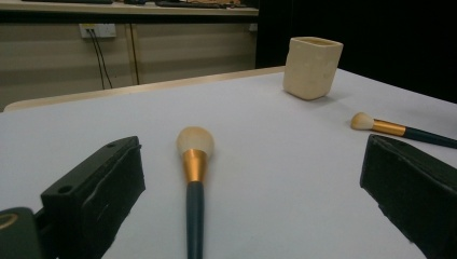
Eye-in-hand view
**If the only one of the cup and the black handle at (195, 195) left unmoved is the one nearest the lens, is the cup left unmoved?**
No.

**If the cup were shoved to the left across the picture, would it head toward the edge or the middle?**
The middle.

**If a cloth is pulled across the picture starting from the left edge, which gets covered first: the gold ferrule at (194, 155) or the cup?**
The gold ferrule.

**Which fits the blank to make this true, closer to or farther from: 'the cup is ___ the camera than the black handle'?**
Farther from.

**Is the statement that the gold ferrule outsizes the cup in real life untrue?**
Yes.

